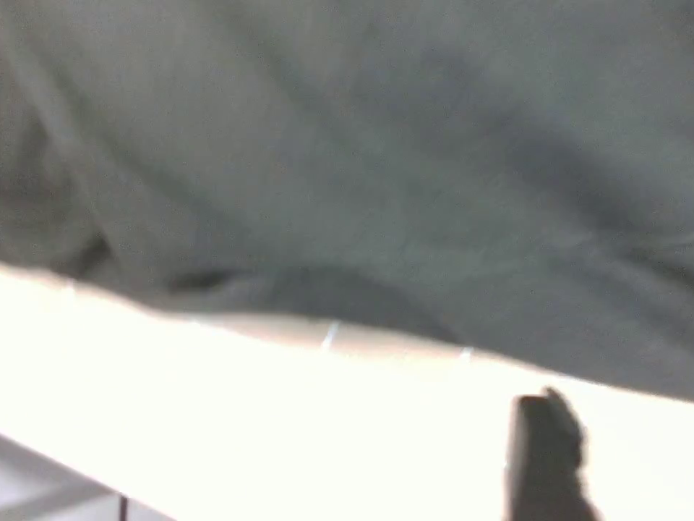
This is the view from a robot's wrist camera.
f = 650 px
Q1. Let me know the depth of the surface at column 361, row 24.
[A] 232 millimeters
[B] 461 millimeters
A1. A

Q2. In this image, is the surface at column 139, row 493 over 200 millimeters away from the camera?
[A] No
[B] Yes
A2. B

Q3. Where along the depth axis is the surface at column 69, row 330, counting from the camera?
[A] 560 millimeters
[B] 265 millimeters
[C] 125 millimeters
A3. B

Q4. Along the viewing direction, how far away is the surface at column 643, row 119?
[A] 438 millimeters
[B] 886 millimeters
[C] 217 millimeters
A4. C

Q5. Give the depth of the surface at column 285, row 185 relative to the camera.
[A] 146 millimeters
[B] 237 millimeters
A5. B

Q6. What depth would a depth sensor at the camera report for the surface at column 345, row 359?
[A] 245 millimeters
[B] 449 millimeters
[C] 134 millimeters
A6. A

